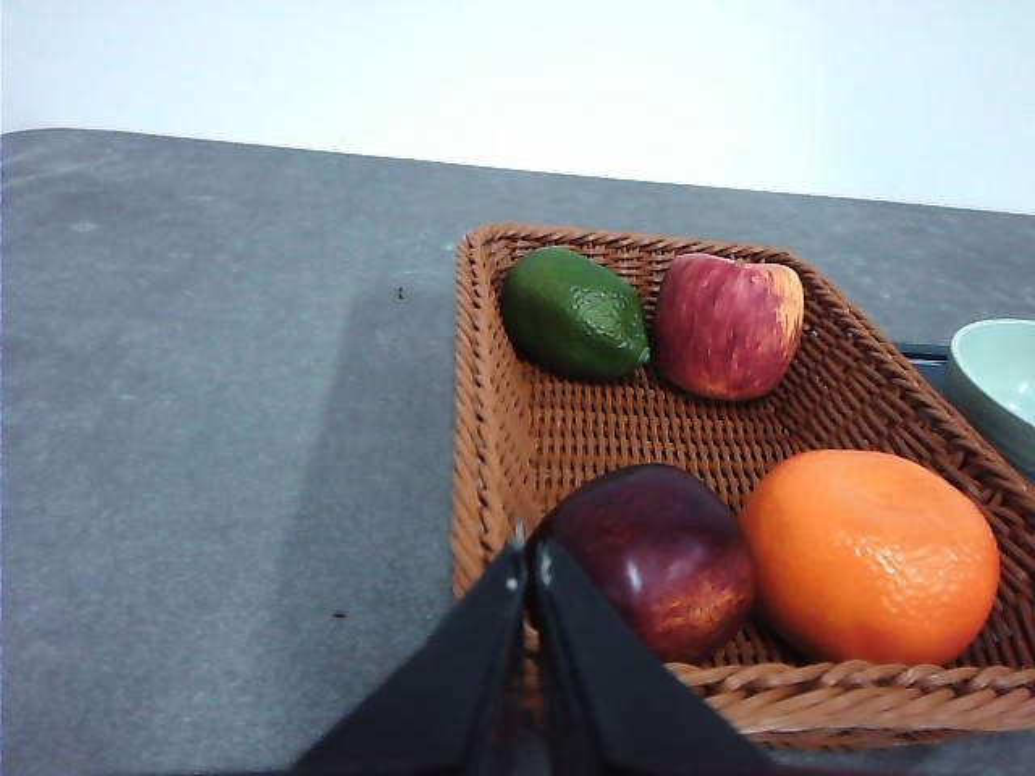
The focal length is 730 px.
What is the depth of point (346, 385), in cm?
36.8
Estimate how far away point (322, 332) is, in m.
0.41
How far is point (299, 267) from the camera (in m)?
0.47
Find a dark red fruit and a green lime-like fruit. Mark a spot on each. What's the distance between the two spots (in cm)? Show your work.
Dark red fruit: pixel (647, 556), depth ≈ 19.8 cm
Green lime-like fruit: pixel (573, 312), depth ≈ 34.8 cm
Difference across the image ≈ 8.2 cm
Depth difference = 34.8 − 19.8 = 15.0 cm
Distance = √(difference across the image² + depth difference²) = √(8.2² + 15.0²) = 17.1 cm
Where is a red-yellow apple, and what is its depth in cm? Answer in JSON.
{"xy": [728, 327], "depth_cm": 33.5}
